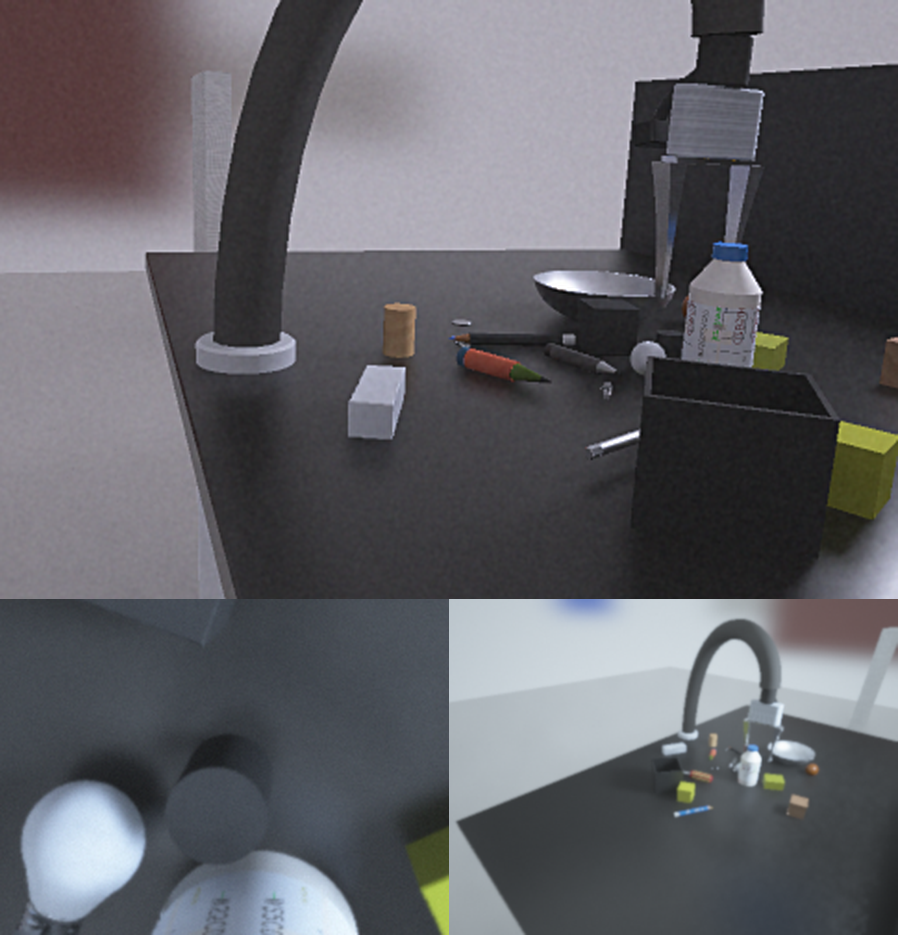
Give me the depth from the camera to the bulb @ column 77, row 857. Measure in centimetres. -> 19.9 centimeters.
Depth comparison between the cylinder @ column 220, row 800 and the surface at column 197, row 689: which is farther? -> The surface at column 197, row 689.
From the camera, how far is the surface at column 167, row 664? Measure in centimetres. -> 21.6 centimeters.
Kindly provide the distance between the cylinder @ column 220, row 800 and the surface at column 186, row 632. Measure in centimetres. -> 4.6 centimeters.
